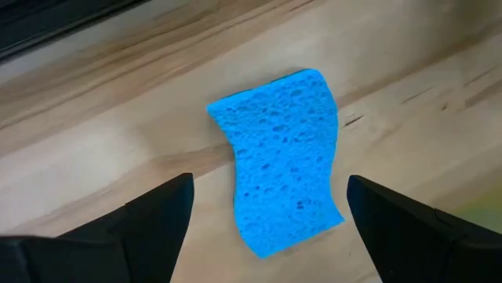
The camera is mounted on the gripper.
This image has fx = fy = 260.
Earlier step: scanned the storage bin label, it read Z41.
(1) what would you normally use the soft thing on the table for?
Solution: Probably wiping or cleaning
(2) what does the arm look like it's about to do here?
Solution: Pick up the blue item
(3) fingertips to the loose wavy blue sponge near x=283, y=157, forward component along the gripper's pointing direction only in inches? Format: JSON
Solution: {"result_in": 1.4}
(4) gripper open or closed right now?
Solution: Open
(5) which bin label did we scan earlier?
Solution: The bin label scanned earlier was Z41.
